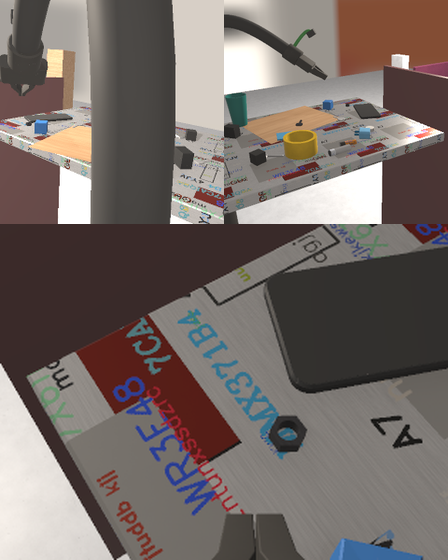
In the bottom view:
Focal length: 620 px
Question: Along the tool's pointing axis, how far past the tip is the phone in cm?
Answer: Approx. 19.1 cm

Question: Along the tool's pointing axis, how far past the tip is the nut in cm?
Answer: Approx. 14.1 cm

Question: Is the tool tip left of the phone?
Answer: Yep

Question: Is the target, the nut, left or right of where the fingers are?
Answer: Right

